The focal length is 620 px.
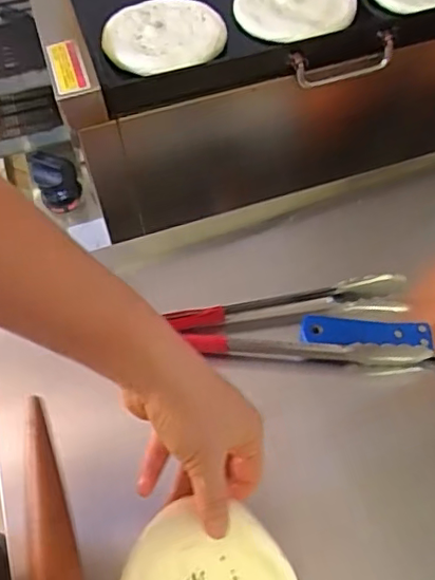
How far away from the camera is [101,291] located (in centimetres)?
34.6

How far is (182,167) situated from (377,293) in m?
0.252

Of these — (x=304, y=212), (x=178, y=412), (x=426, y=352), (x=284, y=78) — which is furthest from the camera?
(x=304, y=212)

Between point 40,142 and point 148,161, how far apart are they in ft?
0.775

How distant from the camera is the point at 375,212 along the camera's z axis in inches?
31.15

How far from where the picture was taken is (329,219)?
0.791 meters

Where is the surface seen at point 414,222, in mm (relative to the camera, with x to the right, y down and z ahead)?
(250, -86, 790)

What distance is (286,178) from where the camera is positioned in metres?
0.716

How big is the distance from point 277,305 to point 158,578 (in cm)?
27.3

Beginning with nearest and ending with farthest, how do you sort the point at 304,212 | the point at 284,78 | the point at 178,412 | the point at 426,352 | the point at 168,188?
the point at 178,412
the point at 426,352
the point at 284,78
the point at 168,188
the point at 304,212

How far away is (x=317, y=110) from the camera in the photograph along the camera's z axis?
0.665 meters

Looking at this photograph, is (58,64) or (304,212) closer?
(58,64)

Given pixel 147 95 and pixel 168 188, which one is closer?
pixel 147 95

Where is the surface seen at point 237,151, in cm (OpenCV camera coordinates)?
(2.1, -15.2, 68.0)

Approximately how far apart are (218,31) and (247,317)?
307mm

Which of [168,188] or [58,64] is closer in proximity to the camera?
[58,64]

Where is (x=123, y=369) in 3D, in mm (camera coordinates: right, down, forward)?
(-53, 44, 350)

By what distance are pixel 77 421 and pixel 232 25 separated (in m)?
1.053

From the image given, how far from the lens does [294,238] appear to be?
0.787m

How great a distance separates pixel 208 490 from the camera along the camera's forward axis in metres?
0.377

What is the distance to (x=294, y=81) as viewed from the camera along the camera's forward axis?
0.636 metres

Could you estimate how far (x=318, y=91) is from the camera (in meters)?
0.650

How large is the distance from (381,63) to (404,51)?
0.096 feet
